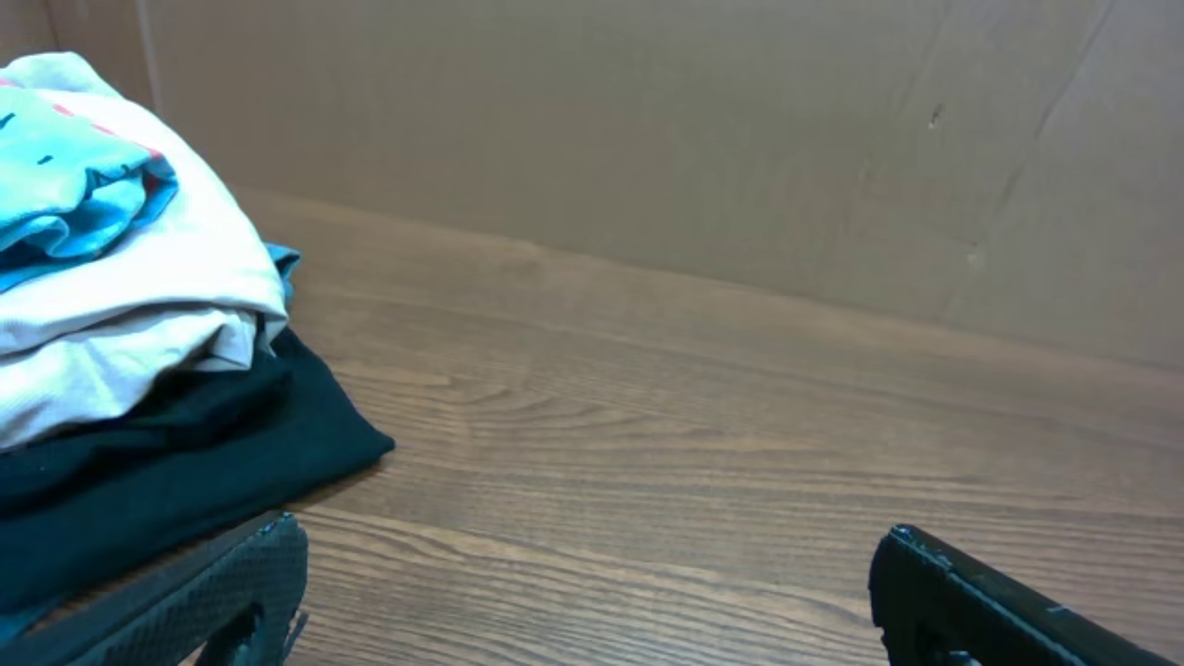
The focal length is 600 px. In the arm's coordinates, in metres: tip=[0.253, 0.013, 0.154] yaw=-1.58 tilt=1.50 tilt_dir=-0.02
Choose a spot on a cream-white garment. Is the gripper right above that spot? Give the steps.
Cream-white garment: pixel (171, 306)
Where the gripper would land: below the image
Offset right in the image ≈ -0.165 m
Offset up in the image ≈ 0.155 m
Image right, in the arm's axes = (cos(yaw), sin(yaw)) = (cos(-1.58), sin(-1.58)) = (-0.009, -1.000)
Image up, in the arm's axes = (-sin(yaw), cos(yaw)) = (1.000, -0.009)
Move = offset right · image right + offset up · image up = -0.165 · (-0.009, -1.000) + 0.155 · (1.000, -0.009) = (0.156, 0.164) m
New position = tip + move = (0.253, 0.013) + (0.156, 0.164) = (0.409, 0.177) m
Length of the move = √(0.156² + 0.164²) = 0.226 m
Lined up (within 0.02 m)? 0.226 ≥ 0.02, so no
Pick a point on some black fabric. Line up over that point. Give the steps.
Black fabric: pixel (228, 444)
Where the gripper would land: below the image
Offset right in the image ≈ -0.142 m
Offset up in the image ≈ 0.146 m
Image right, in the arm's axes = (cos(yaw), sin(yaw)) = (cos(-1.58), sin(-1.58)) = (-0.009, -1.000)
Image up, in the arm's axes = (-sin(yaw), cos(yaw)) = (1.000, -0.009)
Move = offset right · image right + offset up · image up = -0.142 · (-0.009, -1.000) + 0.146 · (1.000, -0.009) = (0.147, 0.141) m
New position = tip + move = (0.253, 0.013) + (0.147, 0.141) = (0.400, 0.154) m
Length of the move = √(0.147² + 0.141²) = 0.204 m
Lined up before the move (within 0.02 m)? 0.204 ≥ 0.02, so no
